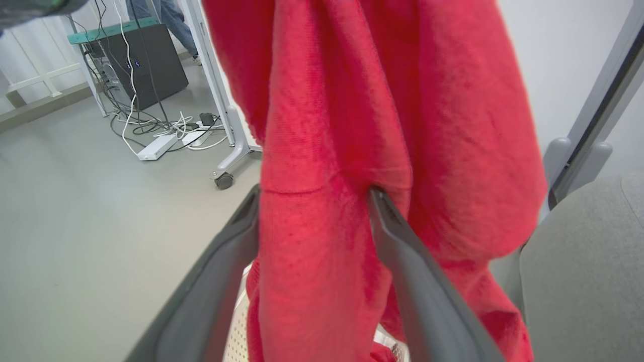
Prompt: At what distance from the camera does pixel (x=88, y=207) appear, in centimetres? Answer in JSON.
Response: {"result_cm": 88.8}

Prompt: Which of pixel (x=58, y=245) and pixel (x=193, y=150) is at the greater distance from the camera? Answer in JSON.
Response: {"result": "pixel (x=193, y=150)"}

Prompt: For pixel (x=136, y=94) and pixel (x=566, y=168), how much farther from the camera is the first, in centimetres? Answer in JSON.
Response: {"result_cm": 100.0}

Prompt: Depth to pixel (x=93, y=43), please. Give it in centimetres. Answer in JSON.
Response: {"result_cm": 136.1}

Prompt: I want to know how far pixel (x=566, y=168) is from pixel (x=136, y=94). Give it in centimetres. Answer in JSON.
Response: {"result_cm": 214.6}

